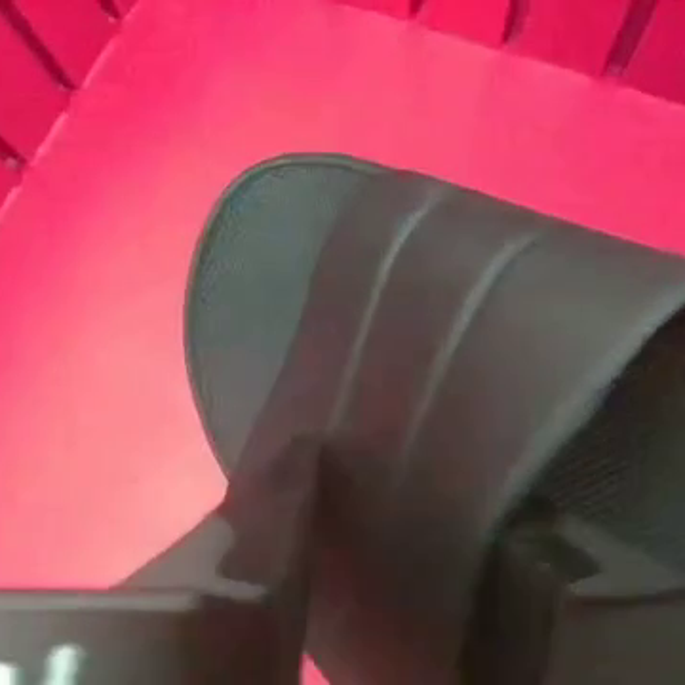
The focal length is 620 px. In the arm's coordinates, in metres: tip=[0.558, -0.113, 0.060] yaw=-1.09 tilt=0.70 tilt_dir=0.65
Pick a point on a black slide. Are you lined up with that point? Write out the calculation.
Black slide: at (341, 324)
Where the gripper would land if it went straight down: (378, 451)
Offset right in the image ≈ -0.005 m
Offset up in the image ≈ 0.018 m
Image right, in the arm's axes = (cos(yaw), sin(yaw)) = (cos(-1.09), sin(-1.09)) = (0.462, -0.887)
Image up, in the arm's axes = (-sin(yaw), cos(yaw)) = (0.887, 0.462)
Move = offset right × image right + offset up × image up = -0.005 × (0.462, -0.887) + 0.018 × (0.887, 0.462) = (0.014, 0.013) m
Target = tip + move = (0.558, -0.113) + (0.014, 0.013) = (0.572, -0.100) m
Distance to move = √(0.014² + 0.013²) = 0.019 m
Lined up (within 0.02 m)? 0.019 < 0.02, so yes
